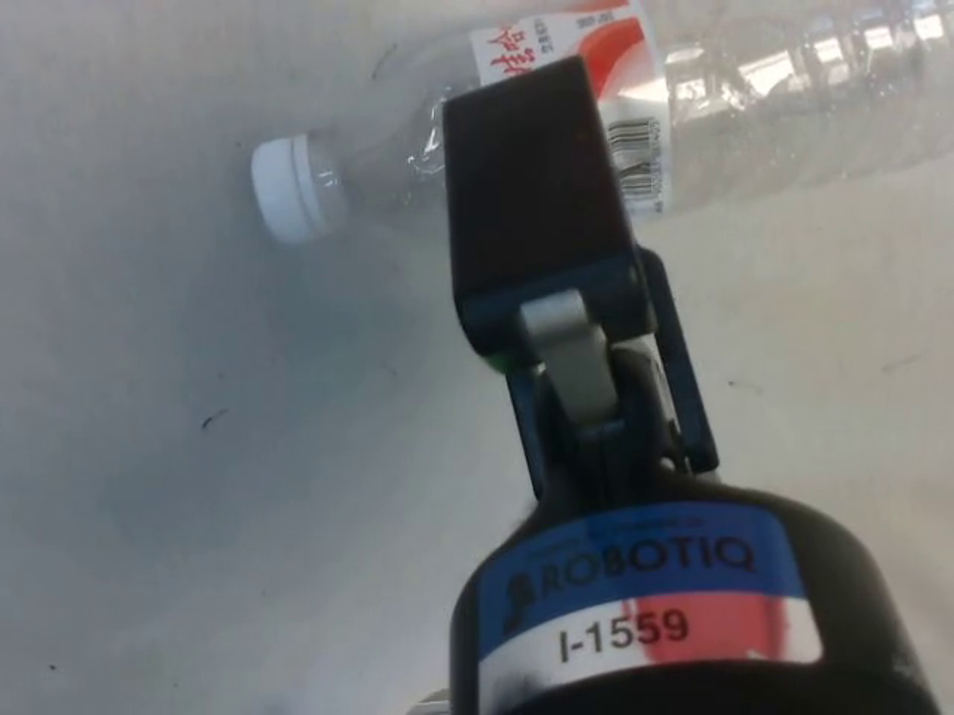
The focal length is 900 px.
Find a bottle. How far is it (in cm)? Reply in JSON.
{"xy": [792, 90], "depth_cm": 24.7}
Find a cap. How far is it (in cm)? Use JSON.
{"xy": [291, 186], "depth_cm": 26.9}
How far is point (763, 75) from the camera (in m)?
0.246
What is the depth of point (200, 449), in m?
0.393
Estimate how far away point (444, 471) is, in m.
0.418
